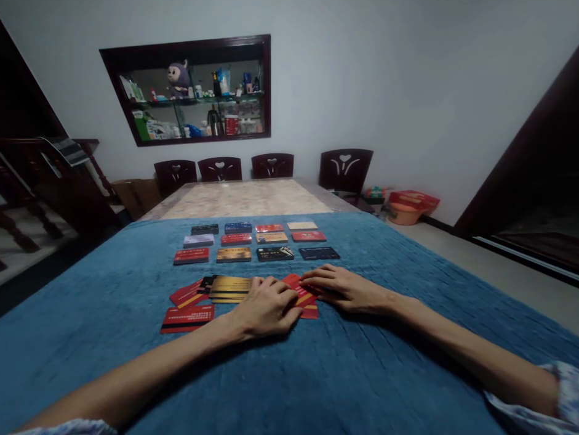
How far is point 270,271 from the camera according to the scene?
1.449 feet

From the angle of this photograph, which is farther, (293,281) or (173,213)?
(173,213)

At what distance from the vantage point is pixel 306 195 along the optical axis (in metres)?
1.07

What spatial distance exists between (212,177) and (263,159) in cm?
54.9

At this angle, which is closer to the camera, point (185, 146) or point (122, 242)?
point (122, 242)

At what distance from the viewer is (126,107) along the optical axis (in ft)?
4.52

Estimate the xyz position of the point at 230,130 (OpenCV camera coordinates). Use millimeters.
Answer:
(-556, -1100, 1762)

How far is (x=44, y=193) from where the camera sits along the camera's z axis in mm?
989

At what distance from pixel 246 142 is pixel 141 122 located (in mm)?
1001

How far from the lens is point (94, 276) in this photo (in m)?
0.36

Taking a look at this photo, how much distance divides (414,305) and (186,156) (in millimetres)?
2140

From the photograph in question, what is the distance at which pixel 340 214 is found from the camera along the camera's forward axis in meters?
0.82

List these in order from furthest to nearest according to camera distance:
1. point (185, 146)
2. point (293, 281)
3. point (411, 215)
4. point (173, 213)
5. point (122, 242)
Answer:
1. point (411, 215)
2. point (185, 146)
3. point (173, 213)
4. point (122, 242)
5. point (293, 281)

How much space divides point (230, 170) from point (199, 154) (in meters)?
0.38

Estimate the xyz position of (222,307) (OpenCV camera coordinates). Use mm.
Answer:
(-119, 215, 328)

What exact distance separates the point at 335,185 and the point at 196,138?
4.857ft

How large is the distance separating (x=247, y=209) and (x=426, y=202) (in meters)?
1.93

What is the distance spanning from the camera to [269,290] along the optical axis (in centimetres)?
31.1

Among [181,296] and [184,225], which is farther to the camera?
[184,225]

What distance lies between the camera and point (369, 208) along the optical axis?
188.5 cm

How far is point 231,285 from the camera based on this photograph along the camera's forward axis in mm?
375

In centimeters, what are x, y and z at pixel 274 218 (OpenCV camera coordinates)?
(-6.2, 0.4, 74.7)

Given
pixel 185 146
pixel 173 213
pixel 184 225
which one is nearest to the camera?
pixel 184 225
